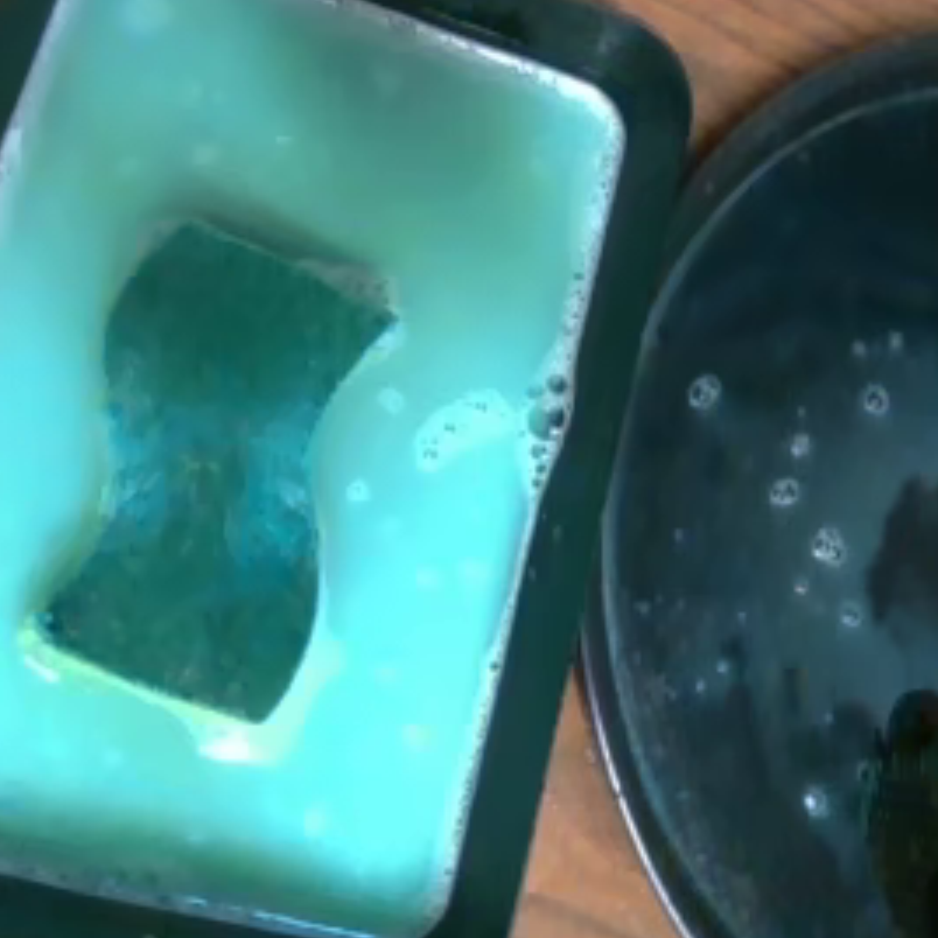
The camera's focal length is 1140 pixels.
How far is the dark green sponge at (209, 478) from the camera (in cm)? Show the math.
Real size ≈ 11.9 cm
Opposite edges: (158, 686), (265, 255)
Size in the image = sqrt((265 - 158)^2 + (686 - 255)^2) = 444 px
Depth = focal length * real size / size in the image = 1140 * 11.9 / 444 = 30.6 cm
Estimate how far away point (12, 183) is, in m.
0.307
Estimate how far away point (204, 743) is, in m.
0.297
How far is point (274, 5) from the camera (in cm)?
33.2
